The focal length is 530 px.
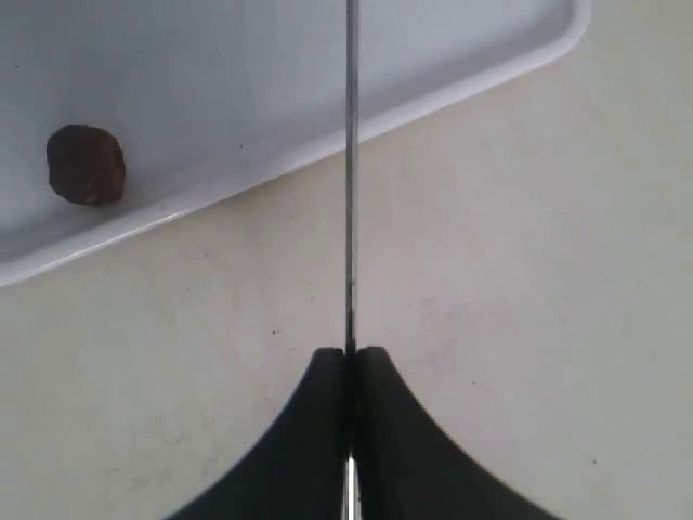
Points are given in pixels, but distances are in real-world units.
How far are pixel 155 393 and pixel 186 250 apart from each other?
0.152ft

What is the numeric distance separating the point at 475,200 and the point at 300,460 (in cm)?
13.9

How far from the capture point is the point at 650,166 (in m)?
0.205

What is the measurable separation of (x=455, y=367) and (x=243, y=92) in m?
0.123

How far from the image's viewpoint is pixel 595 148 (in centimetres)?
20.5

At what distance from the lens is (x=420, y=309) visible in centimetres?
18.0

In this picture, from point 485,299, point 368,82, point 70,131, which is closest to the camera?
point 70,131

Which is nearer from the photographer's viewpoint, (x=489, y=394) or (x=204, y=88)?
(x=489, y=394)

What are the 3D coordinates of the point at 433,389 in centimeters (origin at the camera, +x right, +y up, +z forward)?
(2.9, -4.9, 17.3)

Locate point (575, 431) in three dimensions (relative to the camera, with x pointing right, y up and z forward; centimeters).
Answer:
(7.4, -6.2, 17.2)

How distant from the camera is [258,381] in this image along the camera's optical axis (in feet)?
0.554

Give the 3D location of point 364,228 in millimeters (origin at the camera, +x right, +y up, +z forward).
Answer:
(7, 4, 188)

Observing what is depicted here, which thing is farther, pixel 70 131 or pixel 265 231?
pixel 265 231

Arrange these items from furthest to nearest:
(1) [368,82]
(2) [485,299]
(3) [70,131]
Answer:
(1) [368,82]
(2) [485,299]
(3) [70,131]

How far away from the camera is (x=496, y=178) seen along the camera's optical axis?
7.80 inches

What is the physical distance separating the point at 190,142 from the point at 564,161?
0.138 metres

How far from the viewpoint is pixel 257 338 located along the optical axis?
17.3cm

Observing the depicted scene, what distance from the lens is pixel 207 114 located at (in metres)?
0.193

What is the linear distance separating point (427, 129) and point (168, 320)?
115 millimetres

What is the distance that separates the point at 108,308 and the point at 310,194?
2.99 inches

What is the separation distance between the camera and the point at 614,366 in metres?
0.180

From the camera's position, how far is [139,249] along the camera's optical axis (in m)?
0.179
